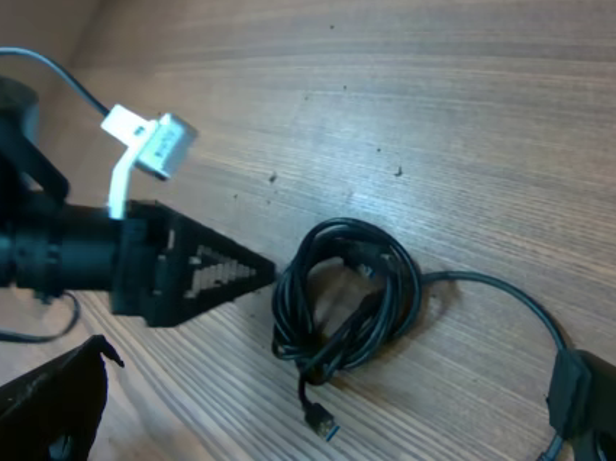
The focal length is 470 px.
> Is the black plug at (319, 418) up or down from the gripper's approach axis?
down
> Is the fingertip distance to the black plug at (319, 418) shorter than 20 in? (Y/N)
Y
